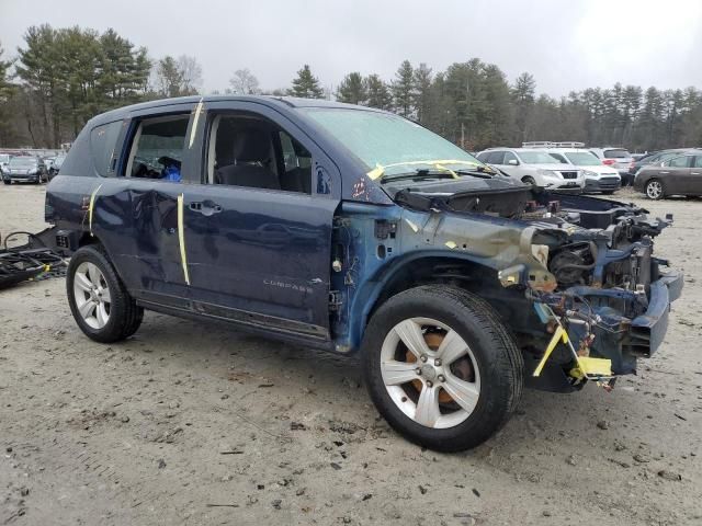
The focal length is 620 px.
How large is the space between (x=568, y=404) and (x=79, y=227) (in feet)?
12.9

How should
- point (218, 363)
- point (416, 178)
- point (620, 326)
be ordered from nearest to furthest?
1. point (620, 326)
2. point (416, 178)
3. point (218, 363)

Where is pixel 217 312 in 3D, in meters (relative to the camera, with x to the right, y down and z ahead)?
(-0.90, 0.34, 4.14)

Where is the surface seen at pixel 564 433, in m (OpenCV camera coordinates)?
(1.20, 0.96, 3.47)

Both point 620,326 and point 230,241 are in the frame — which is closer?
point 620,326

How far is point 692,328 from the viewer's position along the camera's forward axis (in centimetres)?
540

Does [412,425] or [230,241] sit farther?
[230,241]

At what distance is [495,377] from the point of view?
2.95m

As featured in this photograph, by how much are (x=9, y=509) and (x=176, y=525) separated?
80 cm

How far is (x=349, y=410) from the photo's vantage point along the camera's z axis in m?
3.77

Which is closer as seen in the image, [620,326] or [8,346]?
[620,326]

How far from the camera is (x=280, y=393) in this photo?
4.01 meters

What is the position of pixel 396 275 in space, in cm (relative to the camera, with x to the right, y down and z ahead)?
(25, 7, 343)

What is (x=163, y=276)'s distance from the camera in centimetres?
440

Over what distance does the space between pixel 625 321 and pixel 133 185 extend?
3432 millimetres

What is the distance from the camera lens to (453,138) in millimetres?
69625

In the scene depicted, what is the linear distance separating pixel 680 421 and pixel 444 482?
1639 mm

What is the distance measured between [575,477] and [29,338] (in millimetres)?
4495

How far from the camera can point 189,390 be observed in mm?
4094

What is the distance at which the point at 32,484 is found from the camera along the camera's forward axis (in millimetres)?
2975

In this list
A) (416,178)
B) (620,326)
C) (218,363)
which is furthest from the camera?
(218,363)

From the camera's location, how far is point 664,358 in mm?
4645

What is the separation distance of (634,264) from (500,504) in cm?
151
